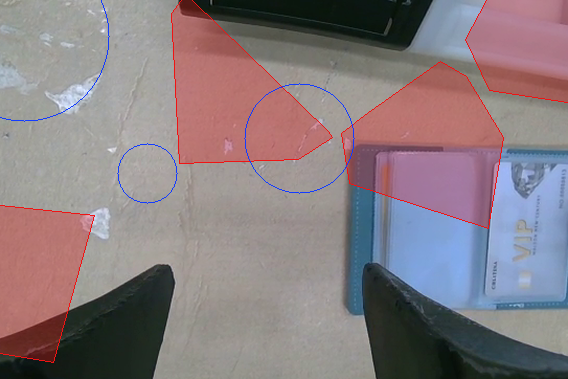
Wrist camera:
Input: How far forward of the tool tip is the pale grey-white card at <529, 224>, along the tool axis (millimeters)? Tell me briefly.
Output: The pale grey-white card at <529, 224>: 81 millimetres.
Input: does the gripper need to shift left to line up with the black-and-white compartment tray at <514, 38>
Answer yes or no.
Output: no
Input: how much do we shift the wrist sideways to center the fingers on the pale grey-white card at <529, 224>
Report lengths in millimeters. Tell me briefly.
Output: Probably 162 millimetres to the right.
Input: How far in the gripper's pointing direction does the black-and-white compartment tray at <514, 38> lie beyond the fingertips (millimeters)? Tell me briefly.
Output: The black-and-white compartment tray at <514, 38>: 125 millimetres.
